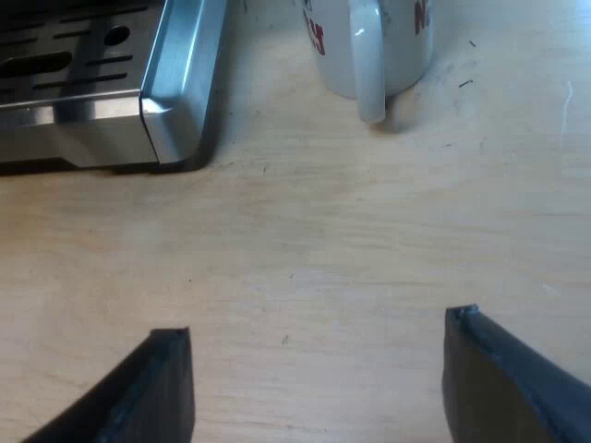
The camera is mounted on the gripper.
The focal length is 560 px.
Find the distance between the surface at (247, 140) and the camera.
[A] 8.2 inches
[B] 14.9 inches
B
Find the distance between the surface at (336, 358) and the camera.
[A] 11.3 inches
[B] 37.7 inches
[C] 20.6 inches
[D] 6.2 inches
A
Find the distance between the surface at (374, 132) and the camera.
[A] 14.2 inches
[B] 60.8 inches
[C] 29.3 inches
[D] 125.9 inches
A
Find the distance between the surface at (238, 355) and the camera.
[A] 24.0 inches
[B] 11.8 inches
B
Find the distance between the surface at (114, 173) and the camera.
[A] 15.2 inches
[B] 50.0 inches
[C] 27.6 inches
A
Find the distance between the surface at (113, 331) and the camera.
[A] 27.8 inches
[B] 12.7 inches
B
